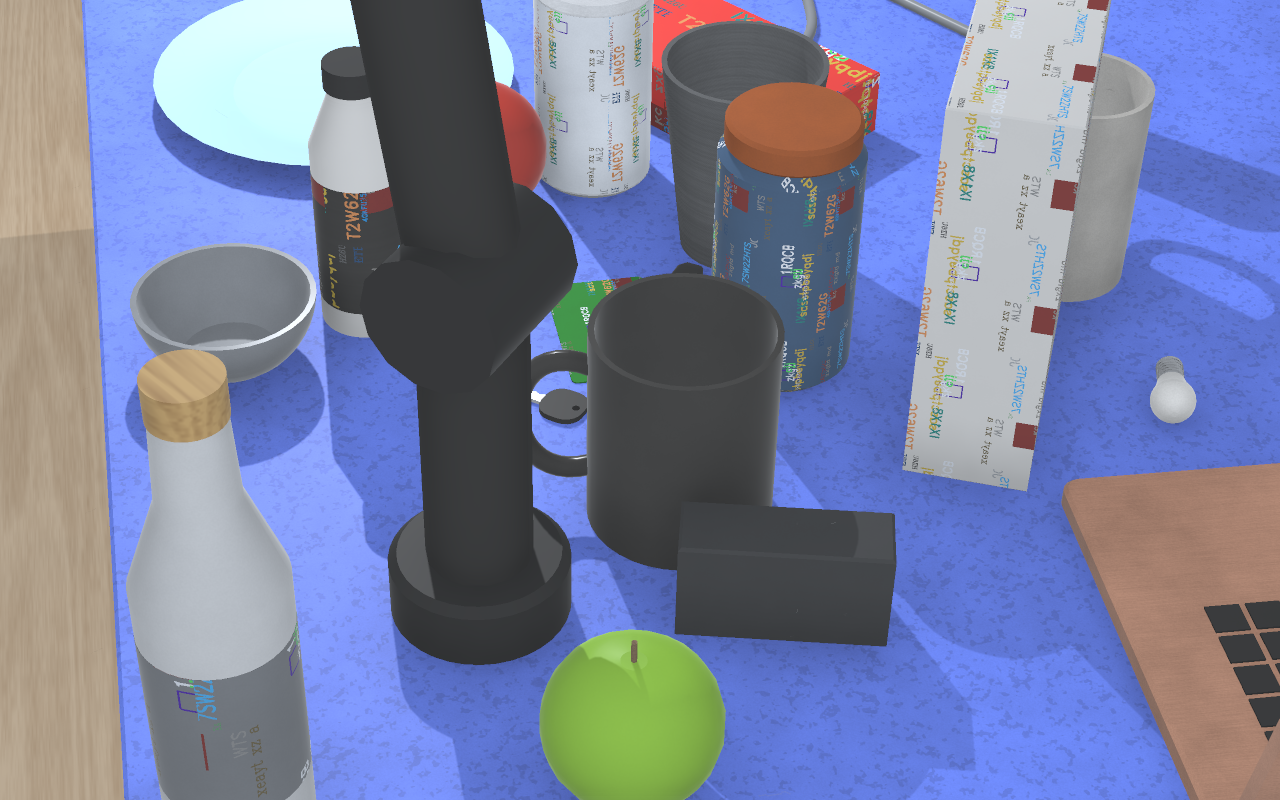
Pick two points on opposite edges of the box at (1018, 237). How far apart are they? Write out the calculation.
Real size ≈ 6.1 cm
Opposite edges: (932, 223), (1069, 246)
Apparent size = √((1069 − 932)² + (246 − 223)²) = 139 px
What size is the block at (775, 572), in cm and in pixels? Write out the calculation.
Real size ≈ 9.4 cm
Opposite edges: (677, 567), (894, 580)
Apparent size = √((894 − 677)² + (580 − 567)²) = 217 px
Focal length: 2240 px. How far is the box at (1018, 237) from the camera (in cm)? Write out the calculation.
Distance from the camera = focal length × real size / apparent size = 2240 × 6.1 / 139 = 98.3 cm
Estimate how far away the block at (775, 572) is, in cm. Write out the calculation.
Distance from the camera = focal length × real size / apparent size = 2240 × 9.4 / 217 = 97.0 cm
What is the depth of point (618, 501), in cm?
101.7
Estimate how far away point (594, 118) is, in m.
1.234
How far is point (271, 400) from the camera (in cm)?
112.1
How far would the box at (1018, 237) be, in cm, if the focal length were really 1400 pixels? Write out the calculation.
Distance from the camera = focal length × real size / apparent size = 1400 × 6.1 / 139 = 61.4 cm
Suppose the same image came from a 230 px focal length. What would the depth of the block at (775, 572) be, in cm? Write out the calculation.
Distance from the camera = focal length × real size / apparent size = 230 × 9.4 / 217 = 10.0 cm
